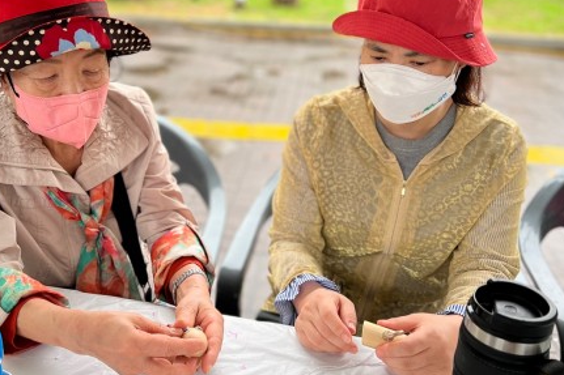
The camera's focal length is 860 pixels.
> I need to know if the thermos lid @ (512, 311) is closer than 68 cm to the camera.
no
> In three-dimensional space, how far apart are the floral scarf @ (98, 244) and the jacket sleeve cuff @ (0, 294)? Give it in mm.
255
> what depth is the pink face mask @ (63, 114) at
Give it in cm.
137.7
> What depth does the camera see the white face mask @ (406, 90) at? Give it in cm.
142.9
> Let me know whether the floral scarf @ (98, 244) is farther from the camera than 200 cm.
no
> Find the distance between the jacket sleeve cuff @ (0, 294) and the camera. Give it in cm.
126.6
